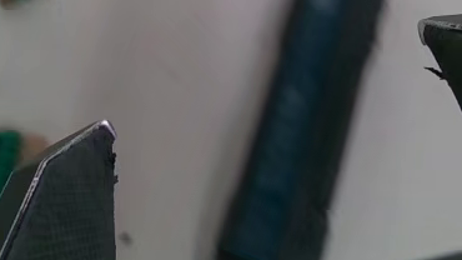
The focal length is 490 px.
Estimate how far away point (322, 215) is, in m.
0.174
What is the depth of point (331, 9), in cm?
19.0
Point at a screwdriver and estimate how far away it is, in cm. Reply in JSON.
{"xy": [310, 120], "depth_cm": 17.6}
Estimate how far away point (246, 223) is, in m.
0.167
